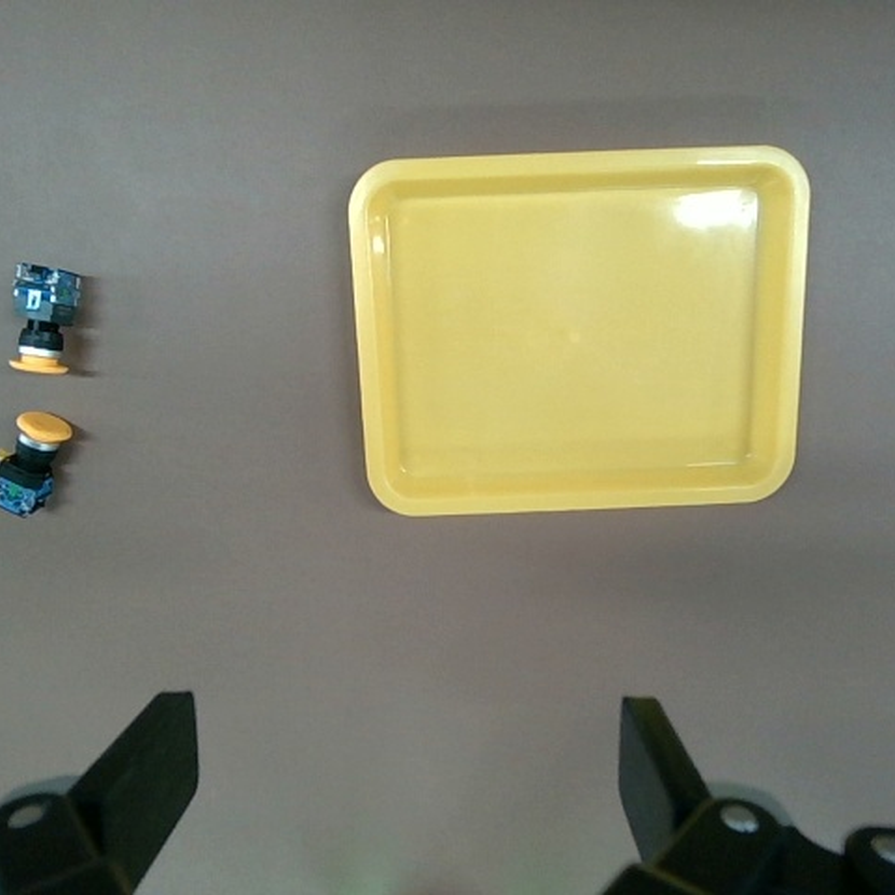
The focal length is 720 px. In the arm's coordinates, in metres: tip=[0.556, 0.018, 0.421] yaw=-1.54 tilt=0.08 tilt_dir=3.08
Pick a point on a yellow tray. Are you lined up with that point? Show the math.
Yellow tray: at (580, 166)
Where the gripper would land: (448, 424)
Error right in the image ≈ 0.098 m
Error up in the image ≈ 0.190 m
Image right, in the arm's axes = (cos(yaw), sin(yaw)) = (cos(-1.54), sin(-1.54)) = (0.031, -1.000)
Image up, in the arm's axes = (-sin(yaw), cos(yaw)) = (1.000, 0.031)
Move = error right × image right + error up × image up = 0.098 × (0.031, -1.000) + 0.190 × (1.000, 0.031) = (0.193, -0.092) m
Target = tip + move = (0.556, 0.018) + (0.193, -0.092) = (0.749, -0.074) m
Length of the move = √(0.193² + (-0.092)²) = 0.214 m
Lined up (within 0.02 m)? 0.214 ≥ 0.02, so no
